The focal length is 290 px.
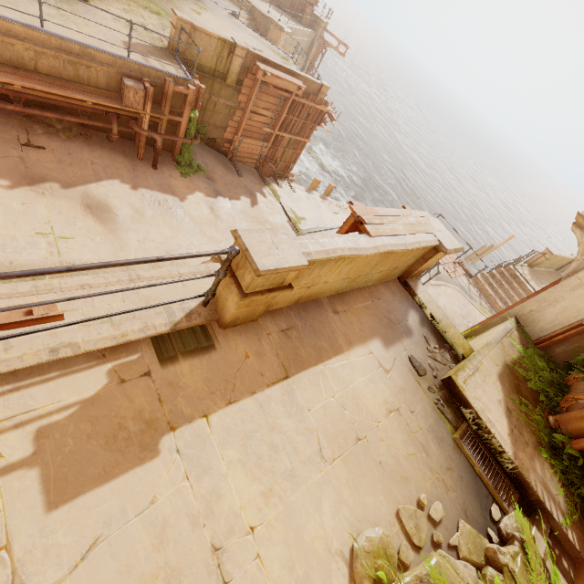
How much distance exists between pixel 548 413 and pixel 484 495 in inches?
112

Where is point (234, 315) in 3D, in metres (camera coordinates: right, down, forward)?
(-0.63, 0.25, 3.19)

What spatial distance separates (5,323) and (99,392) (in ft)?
3.01

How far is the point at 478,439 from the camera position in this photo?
441cm

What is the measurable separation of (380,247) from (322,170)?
28.8m

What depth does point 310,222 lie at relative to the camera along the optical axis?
684 inches

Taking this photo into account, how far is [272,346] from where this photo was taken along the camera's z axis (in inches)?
142

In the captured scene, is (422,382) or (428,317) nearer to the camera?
(422,382)

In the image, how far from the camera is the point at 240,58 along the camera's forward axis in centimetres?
1216

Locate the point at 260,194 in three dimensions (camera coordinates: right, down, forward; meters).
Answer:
(-1.65, -5.08, 15.27)

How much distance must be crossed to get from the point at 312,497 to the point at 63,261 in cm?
801

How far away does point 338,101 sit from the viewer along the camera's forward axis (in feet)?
179

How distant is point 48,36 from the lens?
778 cm

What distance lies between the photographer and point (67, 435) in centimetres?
221

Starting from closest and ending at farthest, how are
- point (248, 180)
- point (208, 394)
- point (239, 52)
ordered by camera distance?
point (208, 394) < point (239, 52) < point (248, 180)

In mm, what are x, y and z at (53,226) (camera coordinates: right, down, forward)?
(-6336, -1733, 7754)

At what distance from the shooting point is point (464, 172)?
77.7 metres

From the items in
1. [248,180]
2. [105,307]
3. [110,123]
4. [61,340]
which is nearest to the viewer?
[61,340]

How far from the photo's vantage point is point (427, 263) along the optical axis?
5.79 meters

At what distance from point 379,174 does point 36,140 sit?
39.3 metres

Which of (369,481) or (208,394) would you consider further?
(369,481)

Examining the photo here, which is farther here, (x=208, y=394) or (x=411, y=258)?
(x=411, y=258)

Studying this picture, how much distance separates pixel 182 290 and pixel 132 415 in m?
5.36
